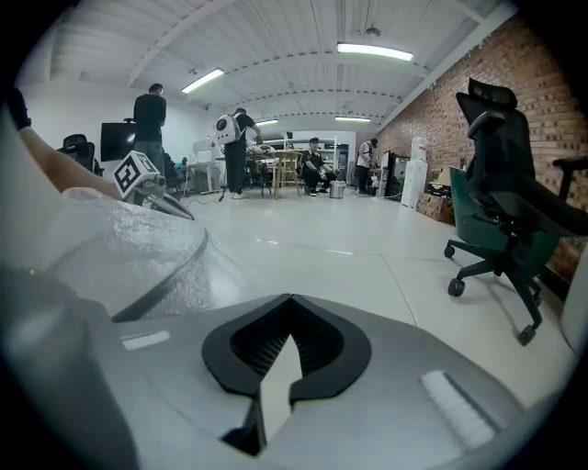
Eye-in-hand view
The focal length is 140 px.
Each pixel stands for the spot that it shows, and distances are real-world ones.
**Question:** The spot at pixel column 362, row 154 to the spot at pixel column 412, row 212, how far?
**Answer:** 2.26 m

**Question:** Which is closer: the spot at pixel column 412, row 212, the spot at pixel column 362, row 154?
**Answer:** the spot at pixel column 412, row 212

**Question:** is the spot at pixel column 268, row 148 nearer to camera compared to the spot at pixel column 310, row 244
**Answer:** no

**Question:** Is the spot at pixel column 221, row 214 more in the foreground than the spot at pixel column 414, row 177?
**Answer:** yes

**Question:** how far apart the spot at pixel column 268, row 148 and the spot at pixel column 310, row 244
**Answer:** 1.88 m

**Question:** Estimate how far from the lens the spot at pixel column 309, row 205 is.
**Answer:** 1.70 m

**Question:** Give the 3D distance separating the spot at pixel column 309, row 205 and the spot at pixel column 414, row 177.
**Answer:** 1.96 m

